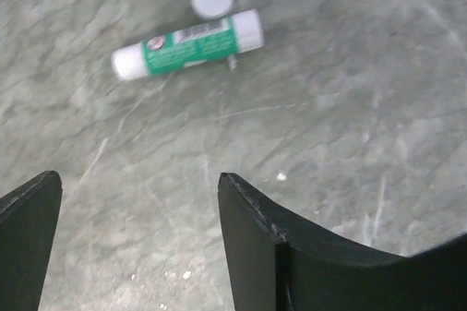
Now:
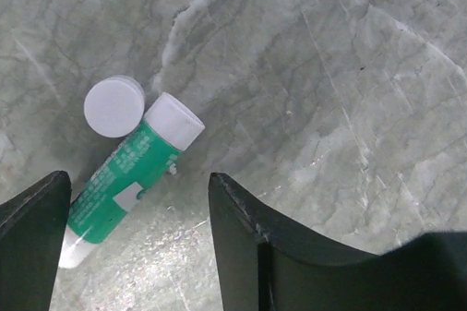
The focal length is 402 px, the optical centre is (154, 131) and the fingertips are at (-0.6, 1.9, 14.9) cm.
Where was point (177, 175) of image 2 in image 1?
[234, 70]
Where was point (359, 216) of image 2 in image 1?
[358, 147]
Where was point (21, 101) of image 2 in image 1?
out of view
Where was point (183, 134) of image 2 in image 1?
[249, 40]
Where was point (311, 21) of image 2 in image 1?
out of view
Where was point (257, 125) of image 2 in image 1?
[304, 52]
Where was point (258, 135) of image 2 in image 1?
[302, 59]
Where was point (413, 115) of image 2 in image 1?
[423, 81]
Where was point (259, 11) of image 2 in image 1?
out of view
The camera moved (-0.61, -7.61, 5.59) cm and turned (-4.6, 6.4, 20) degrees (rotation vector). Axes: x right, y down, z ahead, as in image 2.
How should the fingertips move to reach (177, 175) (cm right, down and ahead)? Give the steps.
Match in image 1: (234, 70)
Lens distortion: small
Without the rotation = (234, 70) rotated by (4.6, -6.4, -20) degrees = (159, 22)
Disparity in y = 22 - 175 = -153 px
Pixels from centre = 22 - 131 = -109 px
Depth = (focal length * move down - pixels from centre * move ahead) / disparity = (402 * (-7.61) - (-109) * 5.59) / (-153) = (-3059.22 - (-609.31)) / (-153) = -2449.91 / (-153) = 16.0 cm
Right of the camera = (x - centre x) * depth / focal length = (177 - 154) * 16.0 / 402 = 0.9 cm
Down from the camera = (y - centre y) * depth / focal length = (175 - 131) * 16.0 / 402 = 1.8 cm
From the fingertips = (right, down, depth) - fingertips = (0.9, 1.8, 16.0) - (-0.6, 1.9, 14.9) = (1.5, -0.1, 1.1) cm
If I closed now, would that point be between the fingertips? maybe
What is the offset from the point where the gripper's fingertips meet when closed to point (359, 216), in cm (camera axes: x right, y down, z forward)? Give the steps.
Match in image 1: (358, 147)
Lens distortion: small
Without the rotation = (358, 147) rotated by (4.6, -6.4, -20) degrees = (294, 55)
Disparity in y = 55 - 216 = -161 px
Pixels from centre = 55 - 131 = -76 px
Depth = (focal length * move down - pixels from centre * move ahead) / disparity = (402 * (-7.61) - (-76) * 5.59) / (-161) = (-3059.22 - (-424.84)) / (-161) = -2634.38 / (-161) = 16.4 cm
Right of the camera = (x - centre x) * depth / focal length = (359 - 154) * 16.4 / 402 = 8.4 cm
Down from the camera = (y - centre y) * depth / focal length = (216 - 131) * 16.4 / 402 = 3.5 cm
From the fingertips = (right, down, depth) - fingertips = (8.4, 3.5, 16.4) - (-0.6, 1.9, 14.9) = (9.0, 1.6, 1.5) cm
If I closed now, would that point be between the fingertips? no
